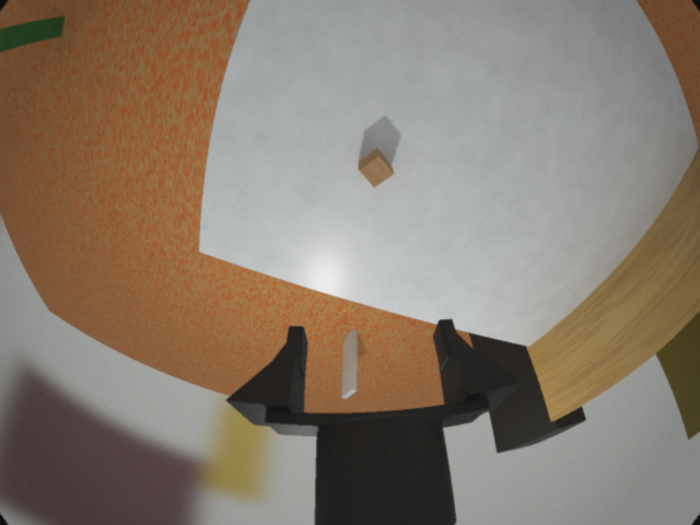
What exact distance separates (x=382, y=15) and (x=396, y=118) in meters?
0.162

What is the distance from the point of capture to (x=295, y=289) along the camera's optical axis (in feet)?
6.394

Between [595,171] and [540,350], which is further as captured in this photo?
[540,350]

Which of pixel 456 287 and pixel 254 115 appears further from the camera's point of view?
pixel 456 287

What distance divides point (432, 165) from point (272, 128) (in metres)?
0.264

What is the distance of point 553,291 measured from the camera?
610mm

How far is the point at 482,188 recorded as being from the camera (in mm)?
429

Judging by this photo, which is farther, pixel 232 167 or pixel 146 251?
pixel 146 251

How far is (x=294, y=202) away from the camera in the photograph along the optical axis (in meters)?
0.462

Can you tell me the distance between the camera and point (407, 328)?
7.413ft

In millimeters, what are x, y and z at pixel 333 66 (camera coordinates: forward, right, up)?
(309, -24, 278)

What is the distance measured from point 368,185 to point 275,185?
0.160 meters

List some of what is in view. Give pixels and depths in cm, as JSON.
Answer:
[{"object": "cube", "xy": [375, 167], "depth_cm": 37.7}]

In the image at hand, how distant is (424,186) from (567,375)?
0.779 metres

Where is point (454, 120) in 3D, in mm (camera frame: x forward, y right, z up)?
(355, 162, 220)

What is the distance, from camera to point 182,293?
2.046 meters

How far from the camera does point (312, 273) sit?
1.890 feet

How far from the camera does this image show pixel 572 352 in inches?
24.55
